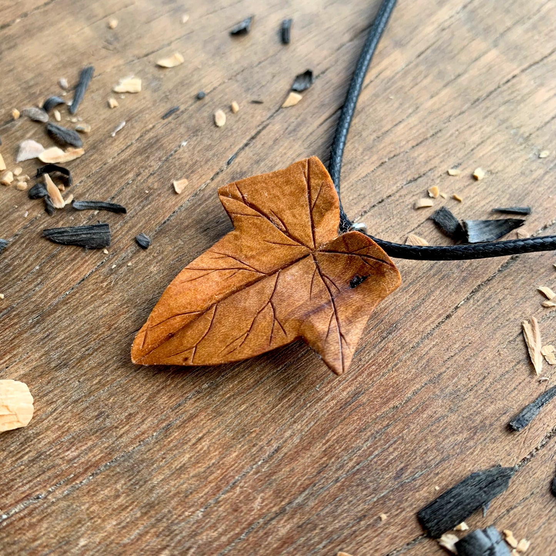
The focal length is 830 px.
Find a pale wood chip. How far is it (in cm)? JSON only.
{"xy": [533, 343], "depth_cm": 13.2}
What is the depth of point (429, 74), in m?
0.159
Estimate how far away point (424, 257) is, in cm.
13.4
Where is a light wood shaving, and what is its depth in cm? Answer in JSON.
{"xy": [60, 155], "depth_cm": 14.6}
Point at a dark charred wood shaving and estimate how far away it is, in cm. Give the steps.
Pixel: (463, 500)
Opposite edges: (422, 526), (513, 467)
Apparent size = sqrt((513 - 422)**2 + (526 - 467)**2) = 108 px
Real size ~ 1.6 cm
Distance from the camera = focal length * real size / apparent size = 830 * 1.6 / 108 = 12.3 cm
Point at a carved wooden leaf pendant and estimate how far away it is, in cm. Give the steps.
Pixel: (271, 279)
Opposite edges: (131, 357), (358, 232)
Apparent size = sqrt((358 - 131)**2 + (357 - 232)**2) = 259 px
Real size ~ 3.9 cm
Distance from the camera = focal length * real size / apparent size = 830 * 3.9 / 259 = 12.5 cm
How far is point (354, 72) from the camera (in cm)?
15.6
